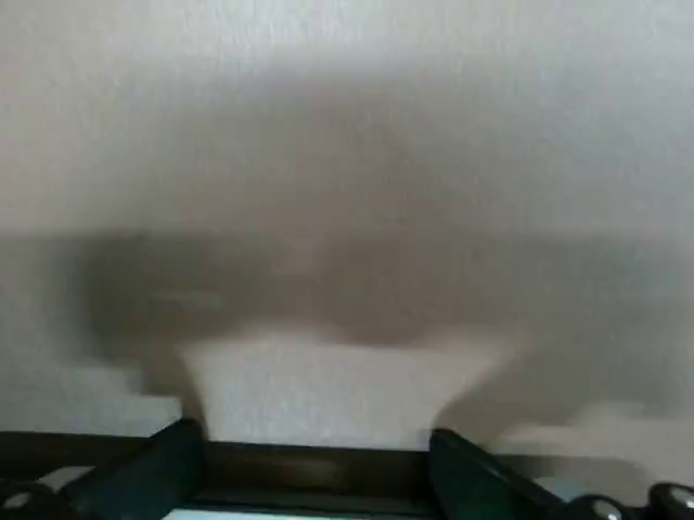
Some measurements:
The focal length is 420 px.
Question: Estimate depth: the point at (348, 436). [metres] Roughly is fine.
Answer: about 0.13m

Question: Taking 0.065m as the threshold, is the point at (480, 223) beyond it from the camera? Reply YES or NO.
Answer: YES

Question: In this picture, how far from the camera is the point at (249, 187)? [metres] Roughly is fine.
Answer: about 0.11m

